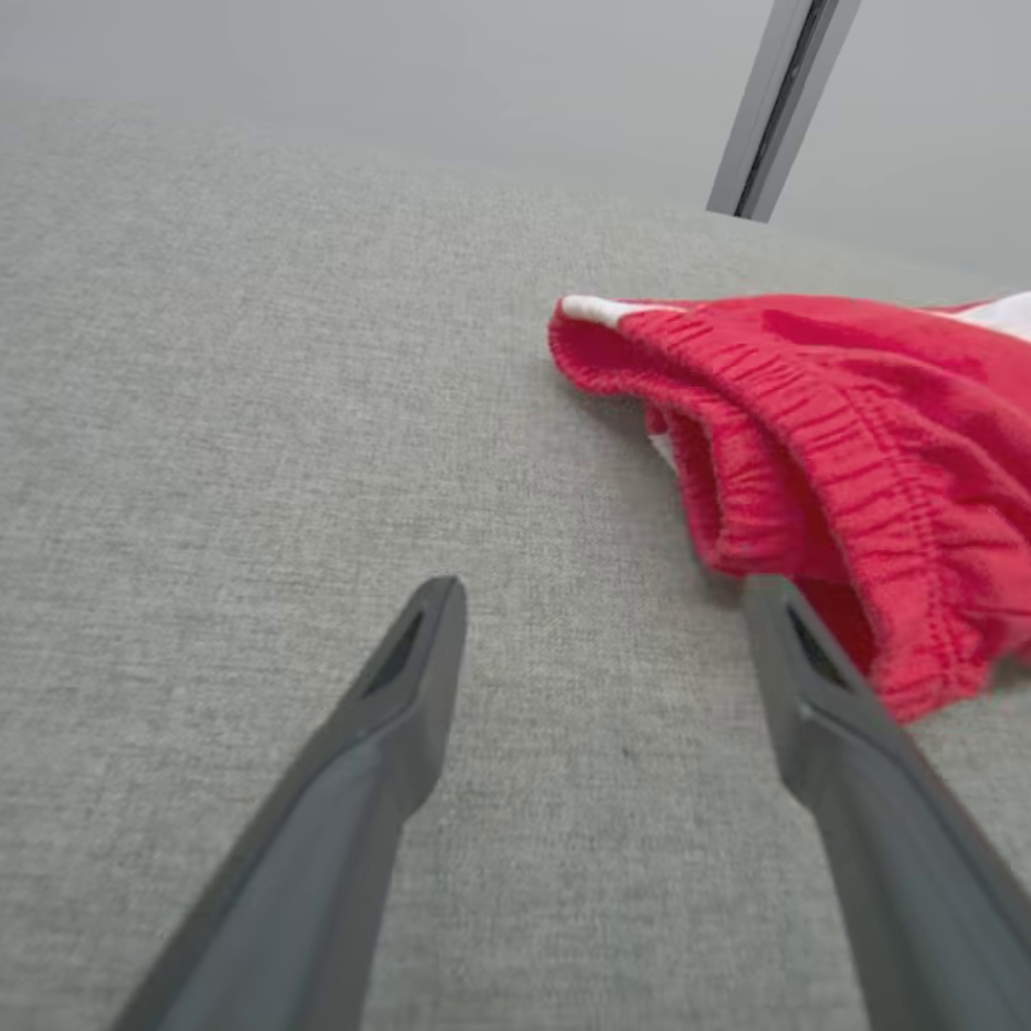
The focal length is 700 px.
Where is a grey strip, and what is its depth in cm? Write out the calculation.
Position in the image: (758, 155)
Opposite edges: (745, 89), (811, 116)
Apparent size = sqrt((811 - 745)**2 + (116 - 89)**2) = 71 px
Physical size ~ 6.6 cm
Distance = focal length * physical size / apparent size = 700 * 6.6 / 71 = 65.1 cm
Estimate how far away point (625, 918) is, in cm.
11.1
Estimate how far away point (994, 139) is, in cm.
65.1
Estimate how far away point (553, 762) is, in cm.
12.4
